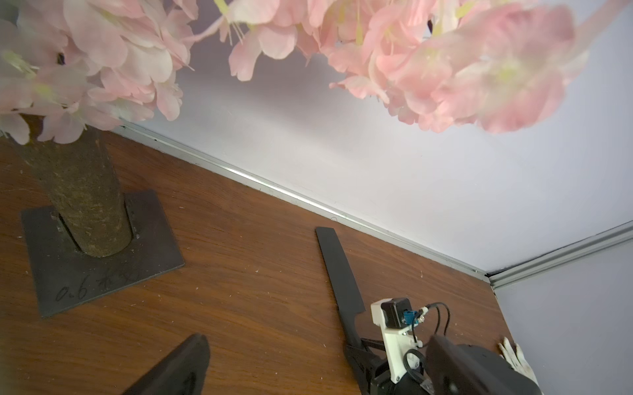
The actual distance between point (138, 337) and point (525, 367) is close to 78.2 cm.
Of point (138, 337) and point (432, 248), the camera is closer to point (138, 337).
The distance from the camera to point (464, 370) is 7.1 cm.
Depth-wise, of point (261, 181) and point (279, 53), the nearer is point (279, 53).
Point (92, 88) has a depth from the camera of 11.7 cm.
The range from the camera to point (525, 367) is 52.1 cm.
Going straight from point (279, 53) to point (432, 248) covers 63.1 cm.
